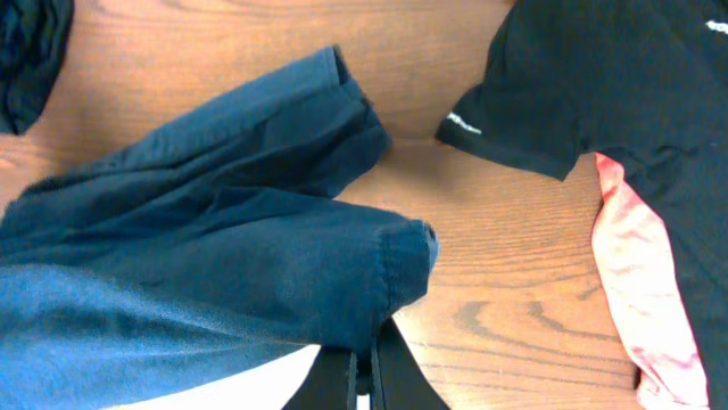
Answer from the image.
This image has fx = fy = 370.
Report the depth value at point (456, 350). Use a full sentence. From where the picture was taken, point (456, 350) is about 415 millimetres away.
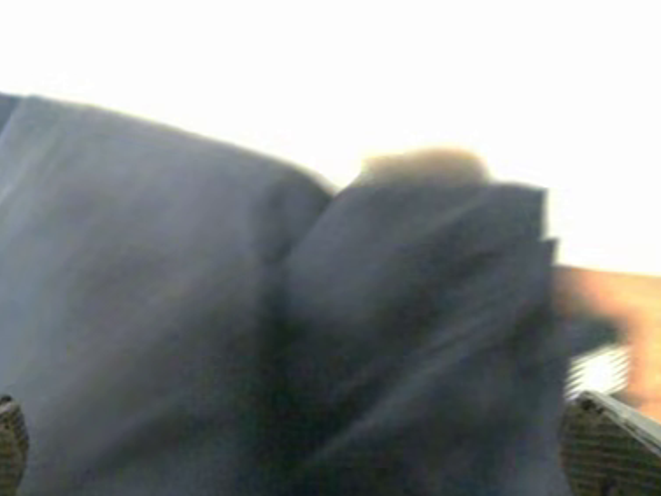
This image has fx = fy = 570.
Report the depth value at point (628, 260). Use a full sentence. From where the picture was taken, point (628, 260) is about 292 millimetres away.
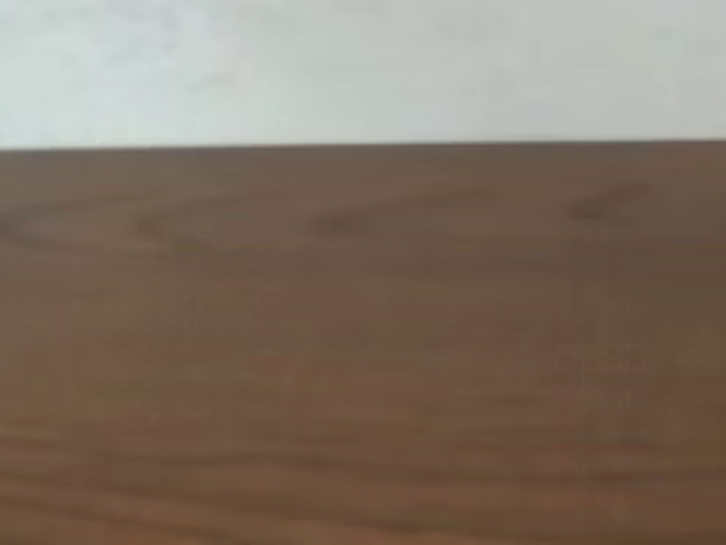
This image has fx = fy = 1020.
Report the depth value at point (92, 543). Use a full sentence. From where the picture was taken, point (92, 543) is about 358 millimetres away.
